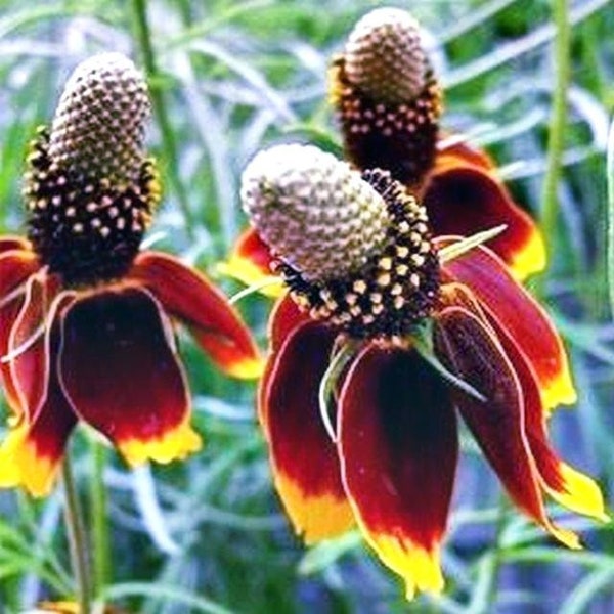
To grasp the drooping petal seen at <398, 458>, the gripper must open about 1.0 centimeters.
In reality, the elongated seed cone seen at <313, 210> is 0.9 centimeters wide.
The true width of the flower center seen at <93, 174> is 1.3 centimeters.
